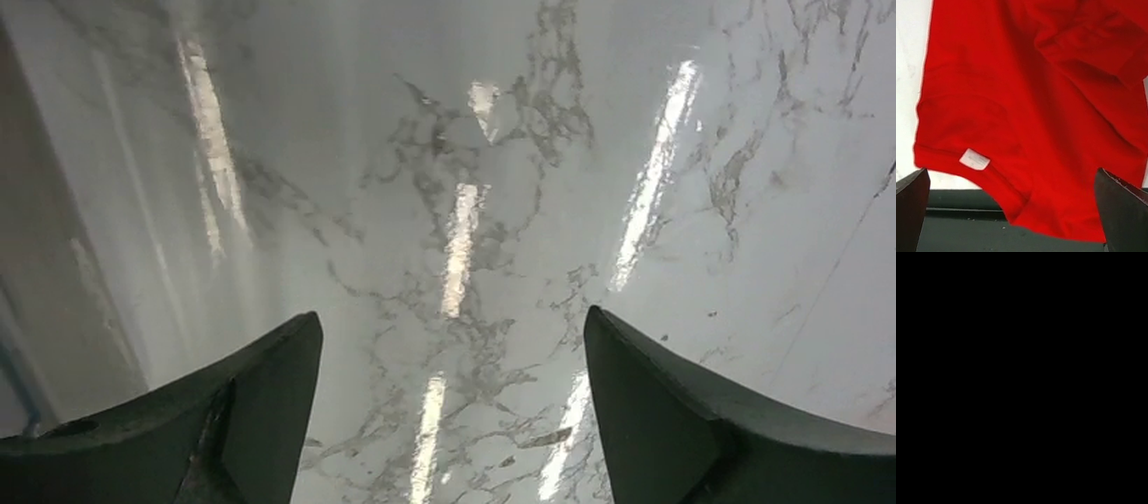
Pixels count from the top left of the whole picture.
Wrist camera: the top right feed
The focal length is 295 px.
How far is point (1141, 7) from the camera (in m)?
0.194
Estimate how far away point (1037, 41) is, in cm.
22.8
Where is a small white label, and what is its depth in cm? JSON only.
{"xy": [974, 159], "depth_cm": 29.2}
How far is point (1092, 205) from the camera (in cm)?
25.5
